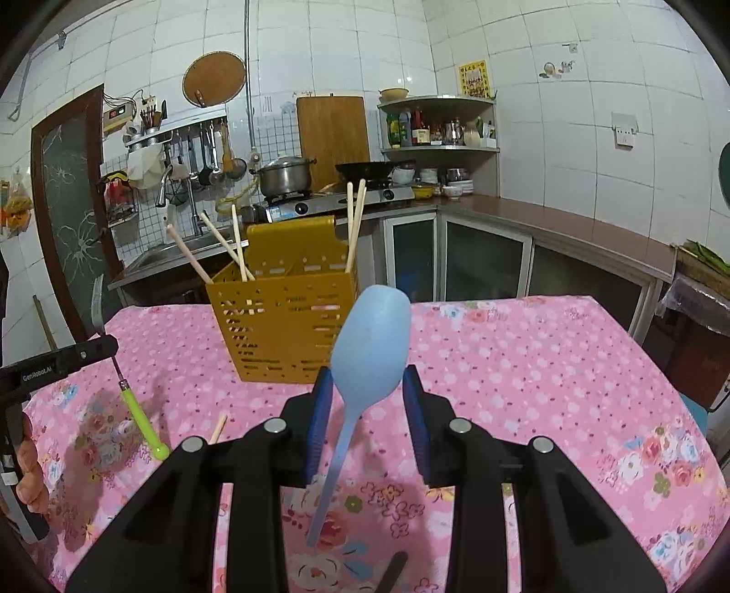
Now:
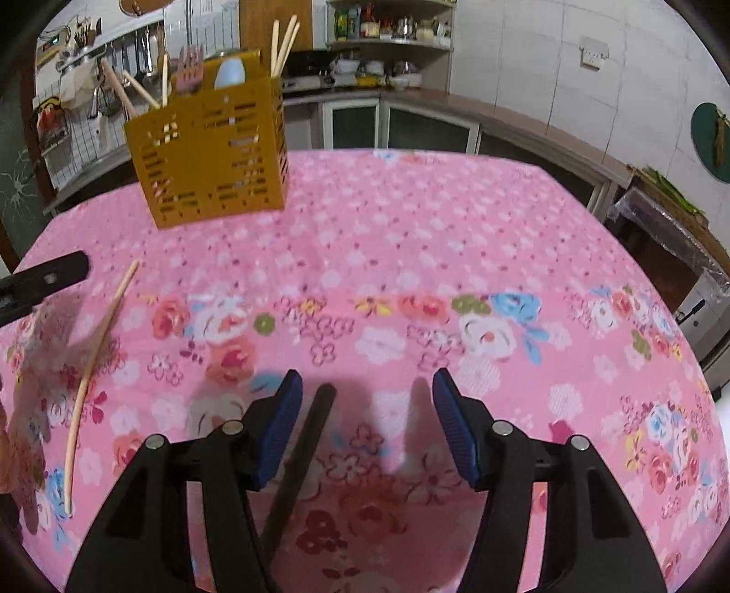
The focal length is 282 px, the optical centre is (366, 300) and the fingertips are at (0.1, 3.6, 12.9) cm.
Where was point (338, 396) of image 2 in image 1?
[409, 559]
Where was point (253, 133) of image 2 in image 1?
[334, 321]
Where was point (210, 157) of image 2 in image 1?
[294, 335]
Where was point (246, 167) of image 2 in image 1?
[329, 349]
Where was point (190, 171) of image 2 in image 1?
[275, 344]
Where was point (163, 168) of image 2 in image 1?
[248, 335]
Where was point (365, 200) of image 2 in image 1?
[435, 378]
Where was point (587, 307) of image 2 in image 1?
[617, 465]
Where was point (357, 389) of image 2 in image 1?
[424, 554]
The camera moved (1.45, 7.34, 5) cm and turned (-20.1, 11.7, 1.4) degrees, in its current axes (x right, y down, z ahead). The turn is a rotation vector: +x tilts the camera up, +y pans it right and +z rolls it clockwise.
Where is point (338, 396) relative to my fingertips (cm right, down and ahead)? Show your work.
Same point in image 1: (409, 559)
Lens distortion: too large to triangulate
Depth by eye ≈ 13.3 cm
Right of the camera ≈ -1.4 cm
Down from the camera ≈ 4.8 cm
From the fingertips = (right, down, depth) − fingertips = (-1.4, 4.8, 13.3) − (0.1, 3.6, 12.9) = (-1.5, 1.2, 0.4) cm
If I closed now, would that point be between the fingertips? maybe
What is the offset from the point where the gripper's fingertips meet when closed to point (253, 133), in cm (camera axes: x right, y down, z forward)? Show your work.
Same point in image 1: (334, 321)
Lens distortion: too large to triangulate
Depth by eye ≈ 19.6 cm
Right of the camera ≈ -9.6 cm
Down from the camera ≈ -14.2 cm
From the fingertips = (right, down, depth) − fingertips = (-9.6, -14.2, 19.6) − (0.1, 3.6, 12.9) = (-9.7, -17.8, 6.7) cm
If I closed now, would that point be between the fingertips? no
